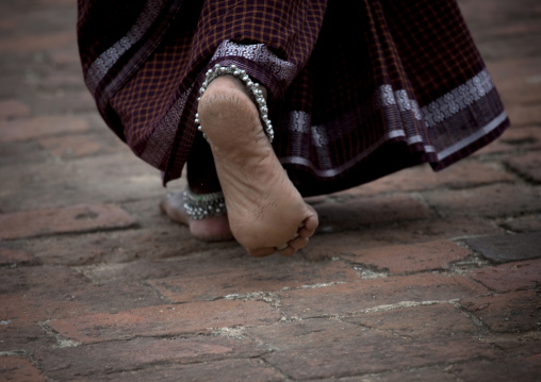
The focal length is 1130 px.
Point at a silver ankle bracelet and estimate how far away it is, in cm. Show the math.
Location: (248, 85)
Endpoints: (208, 70), (274, 132)
Span in the image = √((274 − 208)² + (132 − 70)²) = 91 px
True span ≈ 9.4 cm
Distance from the camera = focal length × true span / span in the image = 1130 × 9.4 / 91 = 116.7 cm
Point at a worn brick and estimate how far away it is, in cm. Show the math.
Location: (166, 319)
Endpoints: (55, 330), (277, 311)
Span in the image = √((277 − 55)² + (330 − 311)²) = 223 px
True span ≈ 22.8 cm
Distance from the camera = focal length × true span / span in the image = 1130 × 22.8 / 223 = 115.5 cm
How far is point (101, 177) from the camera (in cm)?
172.1
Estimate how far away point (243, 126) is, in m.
1.15
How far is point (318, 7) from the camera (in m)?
1.26
